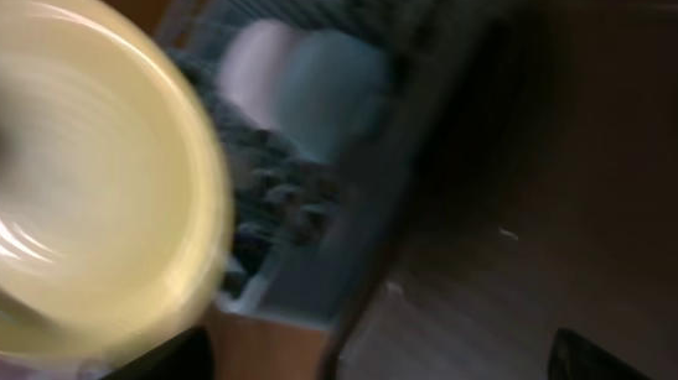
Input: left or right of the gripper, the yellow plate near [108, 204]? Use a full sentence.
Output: In the photo, the yellow plate near [108, 204] is found to the left of the gripper.
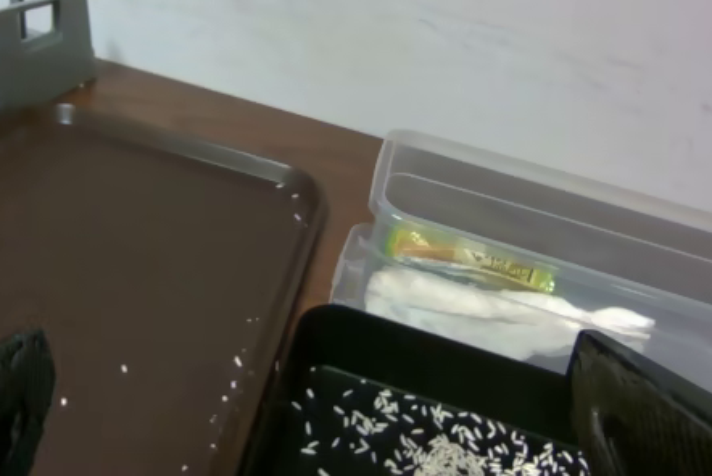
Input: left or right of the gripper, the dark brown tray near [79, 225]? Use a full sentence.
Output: In the photo, the dark brown tray near [79, 225] is found to the left of the gripper.
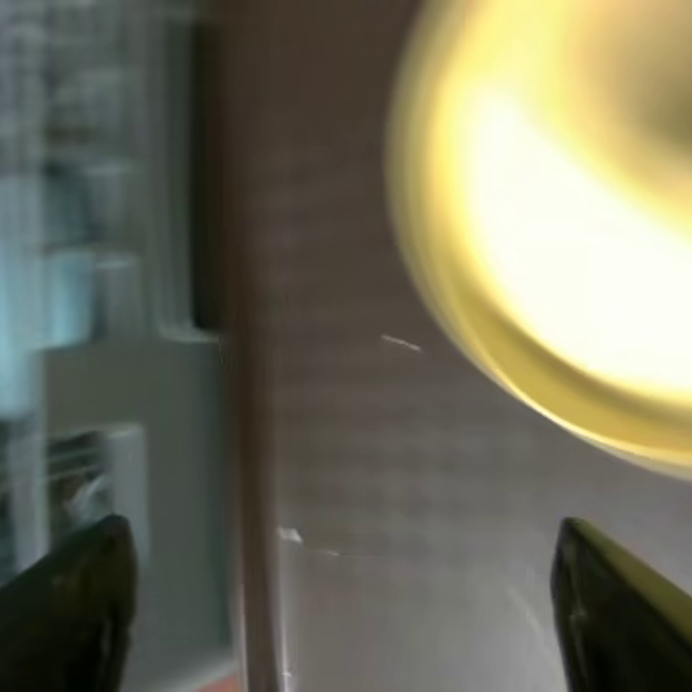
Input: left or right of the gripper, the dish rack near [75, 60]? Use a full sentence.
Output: In the photo, the dish rack near [75, 60] is found to the left of the gripper.
